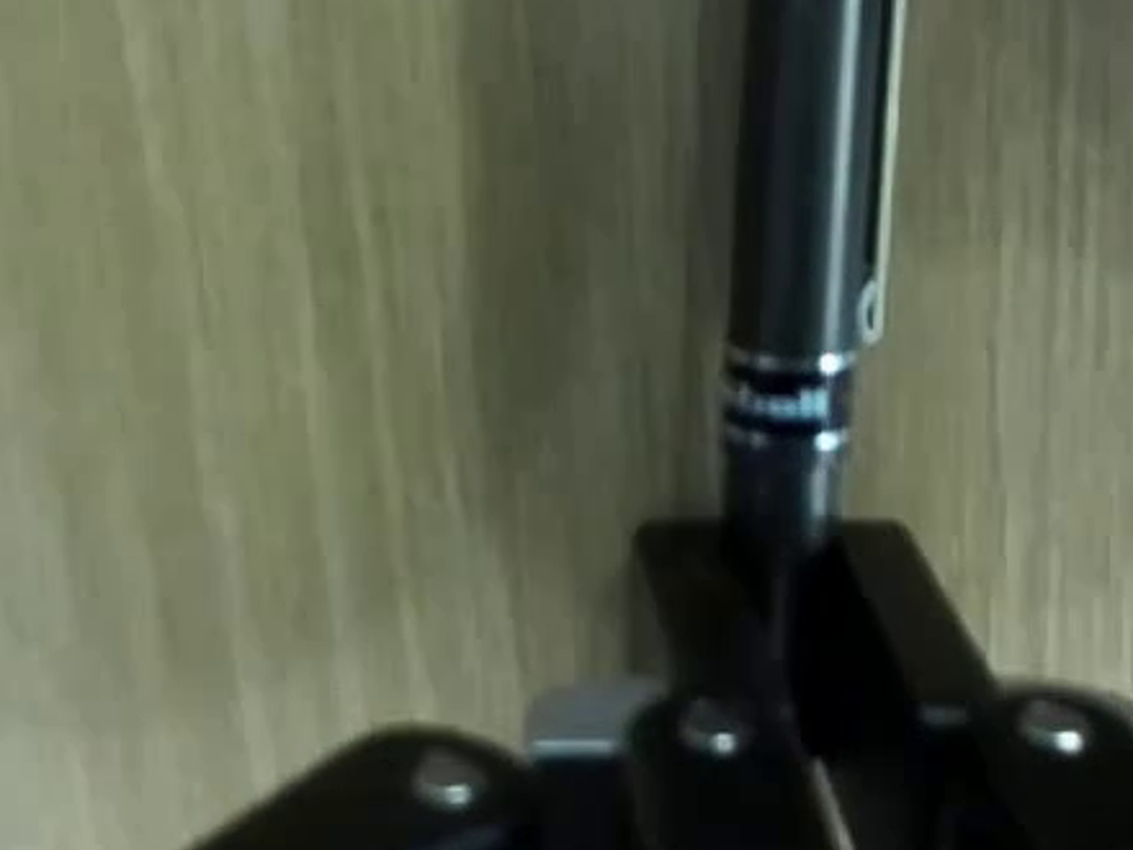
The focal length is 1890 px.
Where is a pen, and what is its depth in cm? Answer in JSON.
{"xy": [820, 127], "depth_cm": 14.3}
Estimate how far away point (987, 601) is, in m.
0.174
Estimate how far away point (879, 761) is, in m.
0.144
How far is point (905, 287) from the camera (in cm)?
16.5
